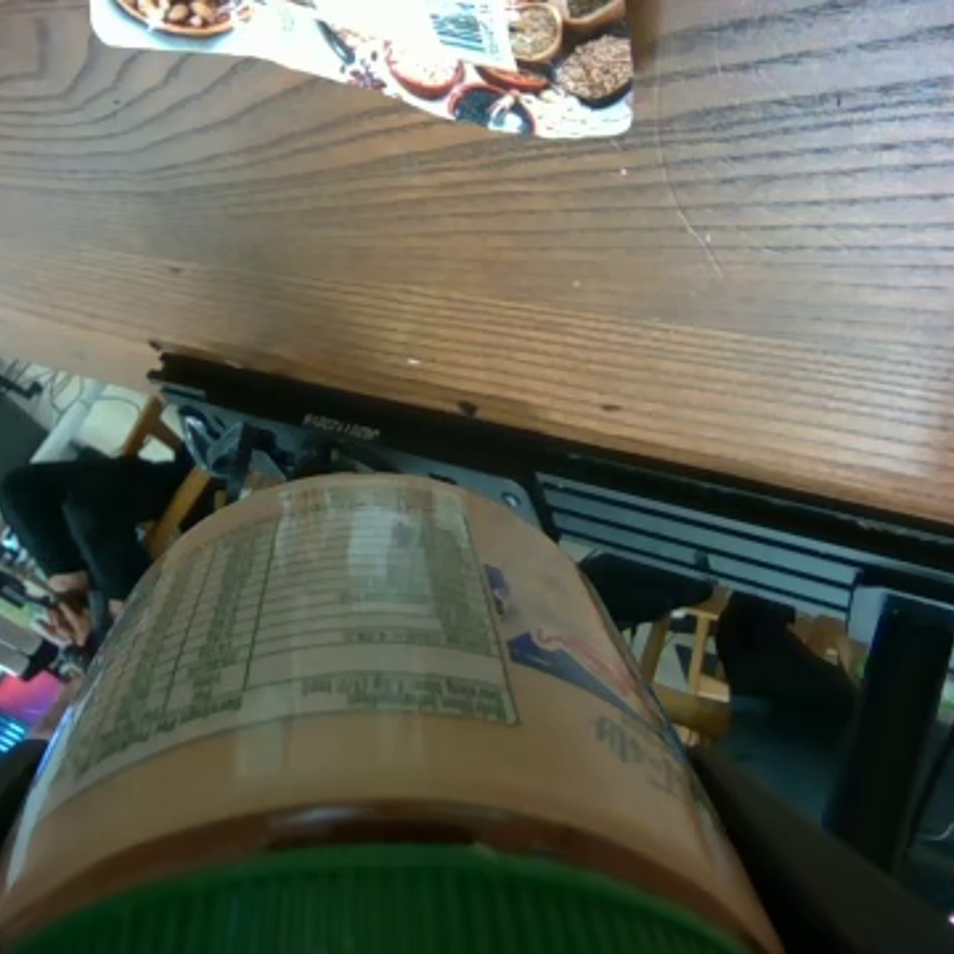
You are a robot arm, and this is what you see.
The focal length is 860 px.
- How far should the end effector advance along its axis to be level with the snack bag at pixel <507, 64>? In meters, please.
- About 0.147 m.
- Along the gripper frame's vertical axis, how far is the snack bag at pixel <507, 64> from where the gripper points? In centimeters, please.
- Up by 7.5 cm.
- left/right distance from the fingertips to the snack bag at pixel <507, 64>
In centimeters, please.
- Right by 2.6 cm.
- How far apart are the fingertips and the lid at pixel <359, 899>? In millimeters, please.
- About 41 mm.
